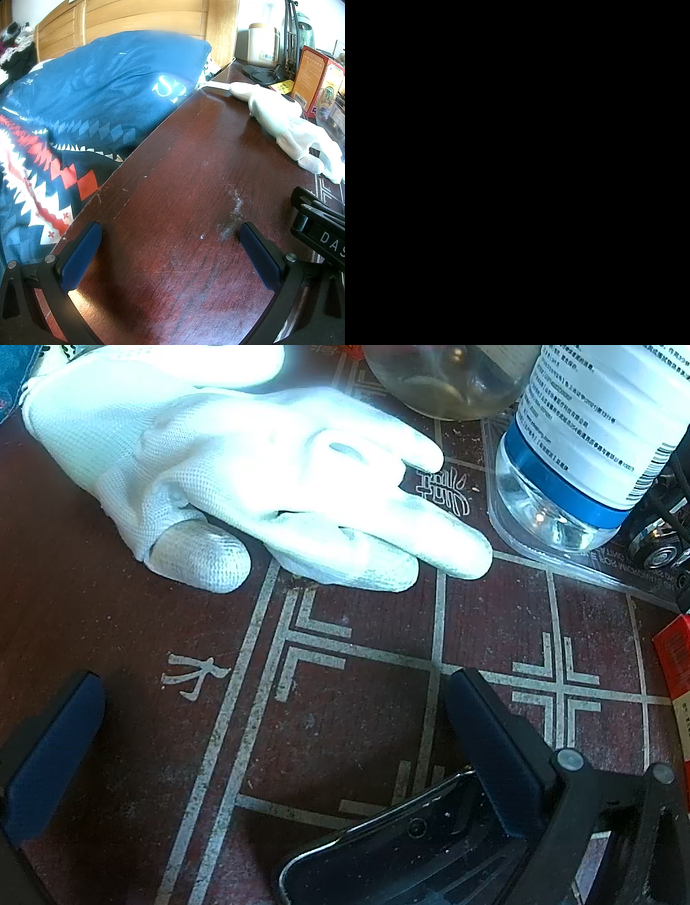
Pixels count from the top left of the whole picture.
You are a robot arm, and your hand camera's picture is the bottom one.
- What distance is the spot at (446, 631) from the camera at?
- 0.182 m
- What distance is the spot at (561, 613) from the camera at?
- 0.196 m
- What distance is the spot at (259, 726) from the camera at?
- 0.152 m
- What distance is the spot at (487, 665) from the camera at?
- 0.178 m
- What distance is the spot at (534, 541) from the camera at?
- 0.213 m
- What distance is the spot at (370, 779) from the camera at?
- 0.149 m
